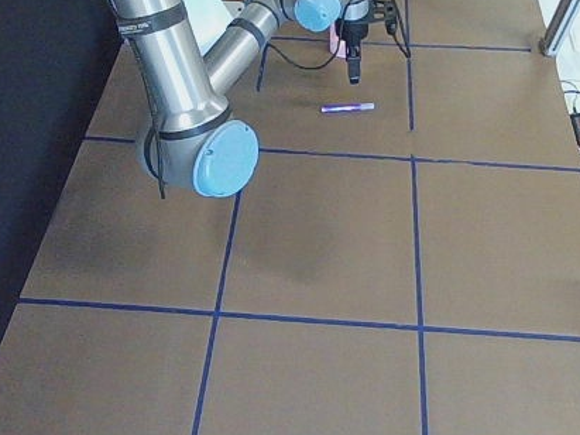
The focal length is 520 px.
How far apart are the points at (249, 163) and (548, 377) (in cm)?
67.5
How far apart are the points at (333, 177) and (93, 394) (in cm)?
64.6
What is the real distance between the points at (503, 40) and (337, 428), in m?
1.113
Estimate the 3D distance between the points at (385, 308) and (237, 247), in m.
0.331
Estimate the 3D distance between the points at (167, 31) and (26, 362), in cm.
70.6
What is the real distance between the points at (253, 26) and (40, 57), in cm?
56.5
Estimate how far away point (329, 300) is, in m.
1.035
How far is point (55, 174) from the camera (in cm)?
134.0
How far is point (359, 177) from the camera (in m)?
1.211
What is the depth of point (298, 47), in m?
1.459
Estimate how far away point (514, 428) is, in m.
0.906
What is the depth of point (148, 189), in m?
1.188
